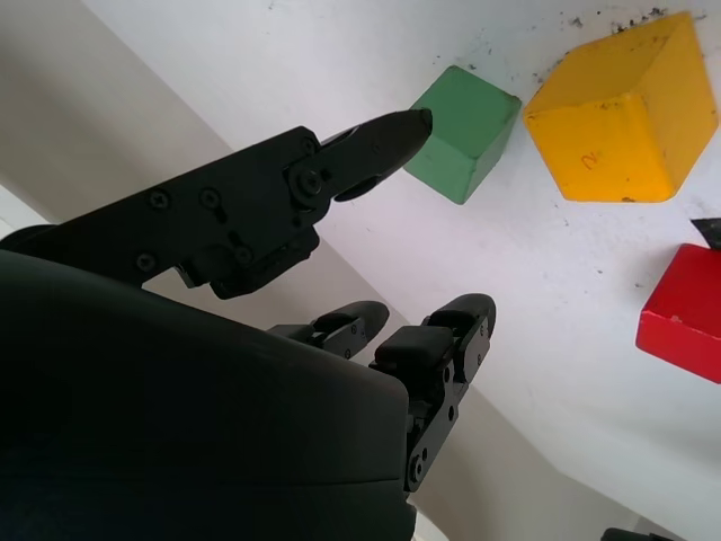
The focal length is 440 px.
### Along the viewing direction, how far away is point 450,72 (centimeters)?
25.2 cm.

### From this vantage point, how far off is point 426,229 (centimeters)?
45.4 cm.

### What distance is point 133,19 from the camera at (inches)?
21.1 in.

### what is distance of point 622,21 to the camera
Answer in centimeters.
17.6 cm.

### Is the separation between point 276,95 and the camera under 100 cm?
Yes.

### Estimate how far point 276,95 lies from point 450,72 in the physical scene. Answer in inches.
9.6 in.

